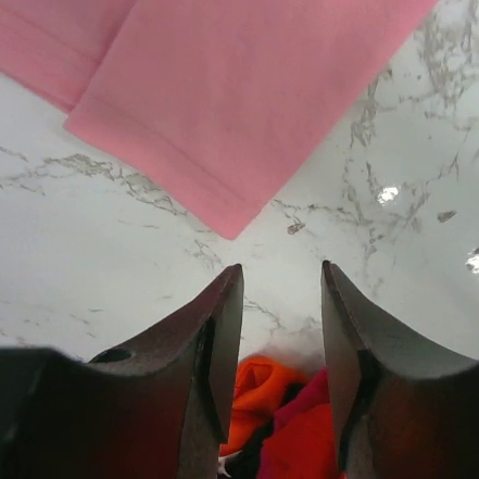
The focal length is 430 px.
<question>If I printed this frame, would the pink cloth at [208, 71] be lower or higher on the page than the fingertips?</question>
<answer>higher</answer>
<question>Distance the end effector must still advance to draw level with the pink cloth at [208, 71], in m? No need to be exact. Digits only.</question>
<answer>0.10</answer>
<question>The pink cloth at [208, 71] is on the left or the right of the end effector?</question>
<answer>left</answer>
